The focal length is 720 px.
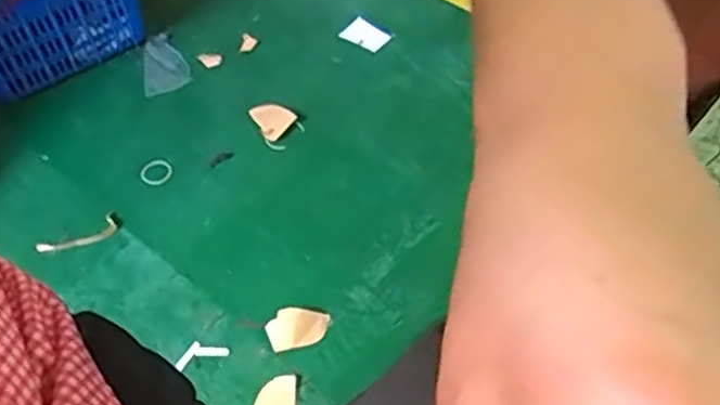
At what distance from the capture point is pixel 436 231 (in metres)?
1.209

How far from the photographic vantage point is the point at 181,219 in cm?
126.3

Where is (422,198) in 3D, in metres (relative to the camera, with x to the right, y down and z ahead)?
(0.110, -0.007, 1.263)

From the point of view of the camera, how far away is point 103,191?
1285mm

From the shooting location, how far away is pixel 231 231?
1.242 m

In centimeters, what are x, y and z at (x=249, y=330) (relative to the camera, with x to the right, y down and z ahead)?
(-16.9, 19.8, 110.7)

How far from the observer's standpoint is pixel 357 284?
3.772 feet

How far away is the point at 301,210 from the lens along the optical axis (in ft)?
4.189

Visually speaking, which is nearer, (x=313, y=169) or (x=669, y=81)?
(x=669, y=81)

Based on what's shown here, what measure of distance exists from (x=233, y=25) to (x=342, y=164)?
491 mm

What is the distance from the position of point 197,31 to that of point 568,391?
1.609 meters

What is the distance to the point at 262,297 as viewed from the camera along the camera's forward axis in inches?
44.88

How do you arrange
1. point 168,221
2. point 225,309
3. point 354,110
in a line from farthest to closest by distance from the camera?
point 354,110 > point 168,221 > point 225,309

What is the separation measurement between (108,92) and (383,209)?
636 millimetres

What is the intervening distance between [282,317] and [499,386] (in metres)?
0.991

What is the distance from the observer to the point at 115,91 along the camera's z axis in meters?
1.470

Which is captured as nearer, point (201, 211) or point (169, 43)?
point (201, 211)

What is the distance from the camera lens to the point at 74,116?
1408 mm

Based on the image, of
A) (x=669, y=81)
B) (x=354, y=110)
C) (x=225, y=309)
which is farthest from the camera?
(x=354, y=110)

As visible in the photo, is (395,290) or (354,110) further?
(354,110)

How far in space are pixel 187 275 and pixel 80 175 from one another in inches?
11.74

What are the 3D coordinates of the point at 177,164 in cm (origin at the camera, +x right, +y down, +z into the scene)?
(-34.2, -7.2, 134.5)

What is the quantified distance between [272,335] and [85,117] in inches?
24.95
